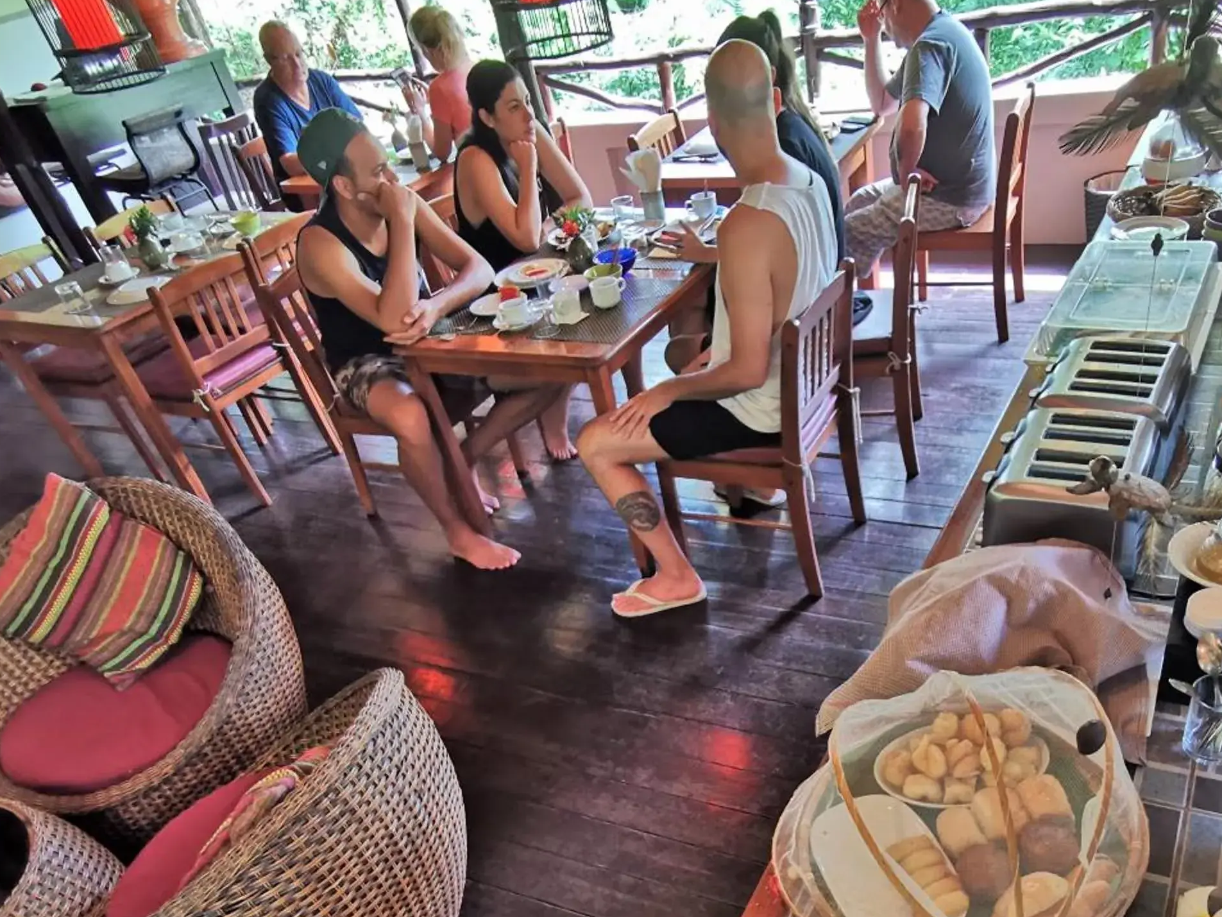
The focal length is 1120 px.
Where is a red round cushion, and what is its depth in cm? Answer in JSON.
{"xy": [111, 720], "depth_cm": 208.6}
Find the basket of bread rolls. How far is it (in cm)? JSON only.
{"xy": [966, 833], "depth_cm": 112.9}
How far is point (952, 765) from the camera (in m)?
1.175
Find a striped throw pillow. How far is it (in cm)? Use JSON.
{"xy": [90, 585], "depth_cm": 213.6}
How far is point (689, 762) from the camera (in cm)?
227.7
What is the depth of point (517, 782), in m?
2.312
